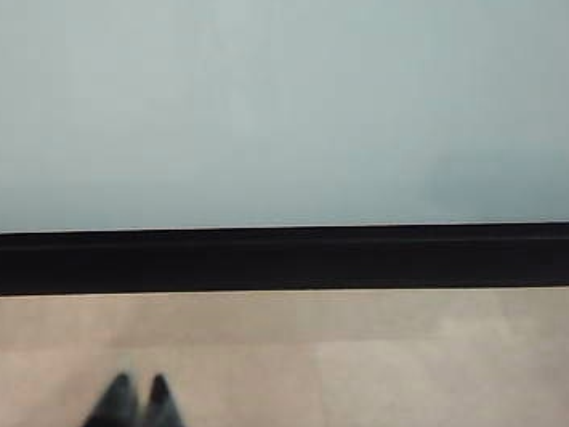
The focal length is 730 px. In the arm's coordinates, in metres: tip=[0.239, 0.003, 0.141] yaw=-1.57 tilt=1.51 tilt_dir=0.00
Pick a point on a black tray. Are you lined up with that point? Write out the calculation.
Black tray: at (290, 262)
Going straight down, the gripper lands: below the image
Offset right in the image ≈ 0.044 m
Offset up in the image ≈ 0.251 m
Image right, in the arm's axes = (cos(yaw), sin(yaw)) = (cos(-1.57), sin(-1.57)) = (0.001, -1.000)
Image up, in the arm's axes = (-sin(yaw), cos(yaw)) = (1.000, 0.001)
Move = offset right × image right + offset up × image up = 0.044 × (0.001, -1.000) + 0.251 × (1.000, 0.001) = (0.251, -0.044) m
Target = tip + move = (0.239, 0.003) + (0.251, -0.044) = (0.490, -0.041) m
Length of the move = √(0.251² + (-0.044)²) = 0.255 m
Lined up (within 0.02 m)? 0.255 ≥ 0.02, so no
